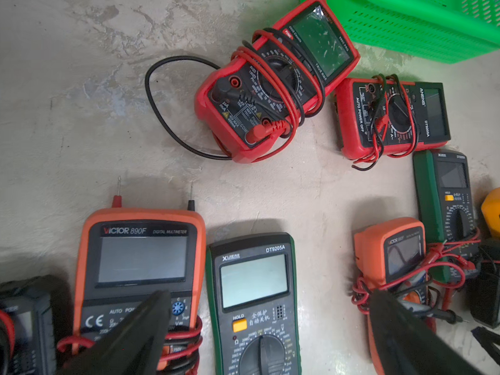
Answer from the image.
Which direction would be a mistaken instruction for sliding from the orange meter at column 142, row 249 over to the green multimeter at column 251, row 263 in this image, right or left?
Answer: left
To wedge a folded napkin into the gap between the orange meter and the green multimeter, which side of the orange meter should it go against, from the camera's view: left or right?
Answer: right
